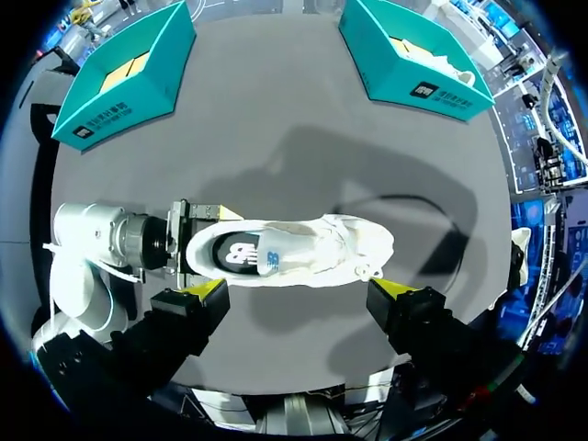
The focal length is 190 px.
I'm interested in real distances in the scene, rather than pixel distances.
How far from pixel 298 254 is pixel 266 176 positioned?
0.487 feet

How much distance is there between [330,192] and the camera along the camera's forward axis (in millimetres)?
320

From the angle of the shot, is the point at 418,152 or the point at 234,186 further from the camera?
the point at 418,152

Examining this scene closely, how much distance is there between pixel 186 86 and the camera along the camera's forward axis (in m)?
0.308

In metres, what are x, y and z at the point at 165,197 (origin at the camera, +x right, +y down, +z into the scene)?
(-0.237, -0.027, 0.291)

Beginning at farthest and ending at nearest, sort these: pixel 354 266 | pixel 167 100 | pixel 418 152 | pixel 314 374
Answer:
pixel 418 152 > pixel 314 374 > pixel 167 100 > pixel 354 266

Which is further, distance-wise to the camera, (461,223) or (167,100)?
(461,223)

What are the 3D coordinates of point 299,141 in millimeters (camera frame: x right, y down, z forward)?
(3, -121, 321)

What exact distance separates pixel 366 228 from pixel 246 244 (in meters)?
0.172

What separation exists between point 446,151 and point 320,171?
0.338 m

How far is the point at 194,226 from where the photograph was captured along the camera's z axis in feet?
0.963

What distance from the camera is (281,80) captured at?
32.7 cm

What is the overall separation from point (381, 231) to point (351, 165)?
0.127 m

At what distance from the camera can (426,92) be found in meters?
0.286

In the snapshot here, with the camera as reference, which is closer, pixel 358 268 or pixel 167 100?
pixel 358 268

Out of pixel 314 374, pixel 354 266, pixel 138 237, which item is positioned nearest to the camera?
pixel 138 237

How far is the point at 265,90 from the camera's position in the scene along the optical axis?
32.2 cm

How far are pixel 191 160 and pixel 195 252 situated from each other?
0.193m

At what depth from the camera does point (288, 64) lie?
331mm

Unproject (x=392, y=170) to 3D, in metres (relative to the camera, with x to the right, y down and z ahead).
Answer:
(0.180, -0.079, 0.335)

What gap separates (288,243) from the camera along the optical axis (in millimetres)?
219

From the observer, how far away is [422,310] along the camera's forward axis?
59mm

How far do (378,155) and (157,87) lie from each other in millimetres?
429
